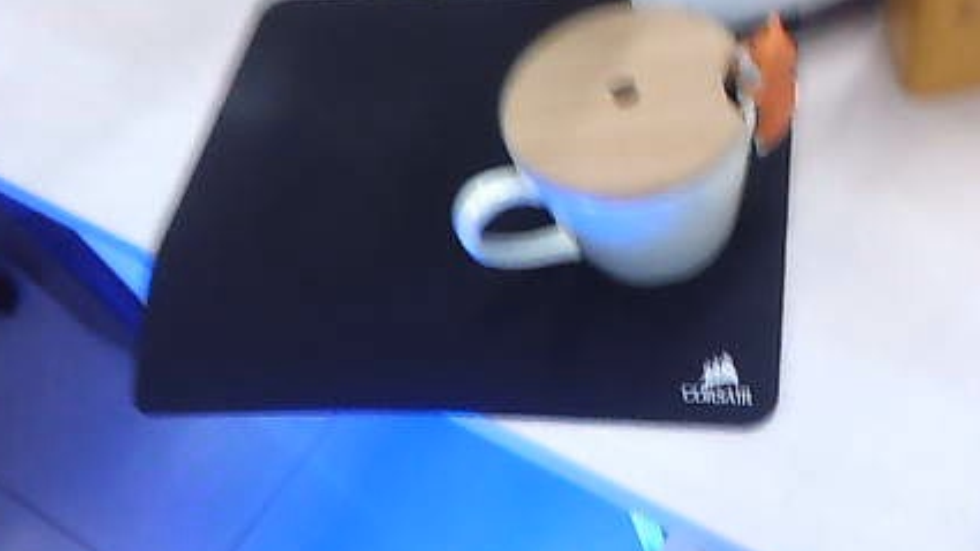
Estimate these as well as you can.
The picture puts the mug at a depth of 41.4 centimetres.
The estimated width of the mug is 10.0 centimetres.
